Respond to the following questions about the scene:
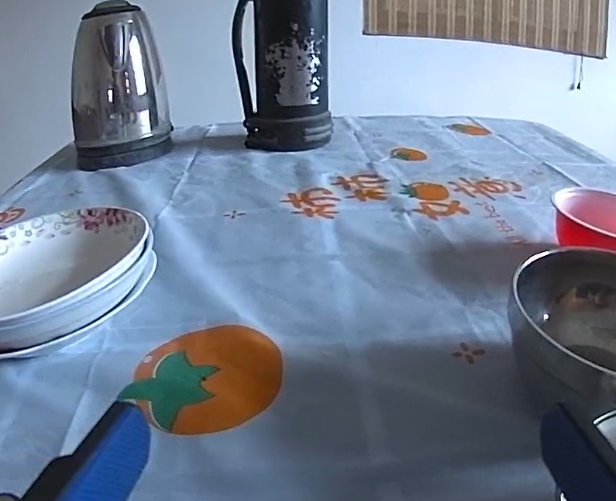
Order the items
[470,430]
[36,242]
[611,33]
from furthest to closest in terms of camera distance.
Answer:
[611,33], [36,242], [470,430]

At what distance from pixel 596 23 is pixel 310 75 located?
6.341 feet

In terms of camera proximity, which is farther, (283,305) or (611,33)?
(611,33)

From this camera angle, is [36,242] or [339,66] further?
[339,66]

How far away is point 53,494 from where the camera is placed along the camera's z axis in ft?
0.229

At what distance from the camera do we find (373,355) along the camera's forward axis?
277 millimetres

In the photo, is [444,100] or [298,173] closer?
[298,173]

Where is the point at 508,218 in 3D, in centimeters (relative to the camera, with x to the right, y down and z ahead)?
(20.3, -3.4, 45.1)

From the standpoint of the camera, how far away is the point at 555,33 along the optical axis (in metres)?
1.790

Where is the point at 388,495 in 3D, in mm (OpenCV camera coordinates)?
(34, 108, 188)

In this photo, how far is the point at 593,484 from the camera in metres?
0.075

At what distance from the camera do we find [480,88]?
1915 millimetres

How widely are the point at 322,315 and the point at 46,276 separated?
0.224 meters

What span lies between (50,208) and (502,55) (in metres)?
1.944

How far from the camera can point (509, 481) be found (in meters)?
0.187

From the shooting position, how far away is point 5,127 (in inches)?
74.23

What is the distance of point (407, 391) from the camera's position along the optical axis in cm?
24.8

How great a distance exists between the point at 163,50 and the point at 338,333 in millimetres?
1836

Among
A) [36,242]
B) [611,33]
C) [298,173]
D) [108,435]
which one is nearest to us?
[108,435]

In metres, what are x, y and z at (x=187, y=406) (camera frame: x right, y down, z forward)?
(-0.066, 0.083, 0.240)

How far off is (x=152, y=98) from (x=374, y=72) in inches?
55.89

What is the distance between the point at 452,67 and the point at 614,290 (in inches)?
73.94

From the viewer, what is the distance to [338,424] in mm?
228
